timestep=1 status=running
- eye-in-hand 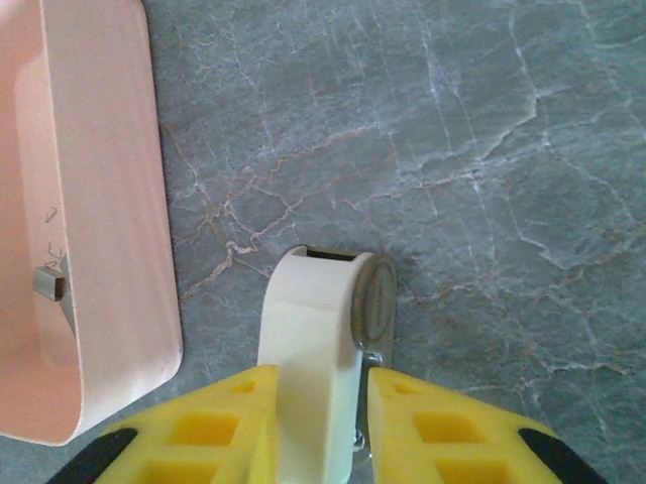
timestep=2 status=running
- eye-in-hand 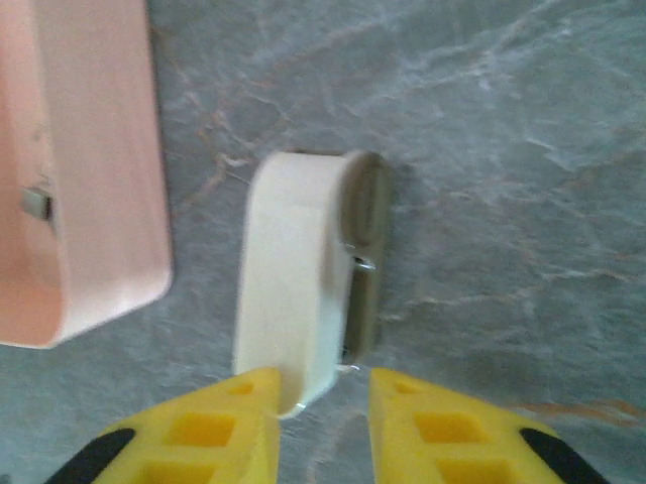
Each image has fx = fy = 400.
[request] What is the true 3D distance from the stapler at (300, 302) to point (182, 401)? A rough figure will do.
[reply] 3 centimetres
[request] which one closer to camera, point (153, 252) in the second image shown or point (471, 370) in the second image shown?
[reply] point (471, 370) in the second image shown
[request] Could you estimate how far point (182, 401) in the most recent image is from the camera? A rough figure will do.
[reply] 7 centimetres
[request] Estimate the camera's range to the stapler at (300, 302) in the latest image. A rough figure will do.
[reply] 8 centimetres
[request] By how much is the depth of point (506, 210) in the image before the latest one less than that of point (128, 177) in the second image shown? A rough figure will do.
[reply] 4 centimetres
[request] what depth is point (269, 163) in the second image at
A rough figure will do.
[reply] 10 centimetres
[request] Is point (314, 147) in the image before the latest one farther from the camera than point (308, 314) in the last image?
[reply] yes
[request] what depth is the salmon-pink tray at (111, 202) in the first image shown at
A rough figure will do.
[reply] 13 centimetres
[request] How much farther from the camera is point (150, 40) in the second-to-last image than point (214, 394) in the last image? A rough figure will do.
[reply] 9 centimetres
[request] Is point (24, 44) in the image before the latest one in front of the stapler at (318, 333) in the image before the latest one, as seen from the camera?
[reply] no
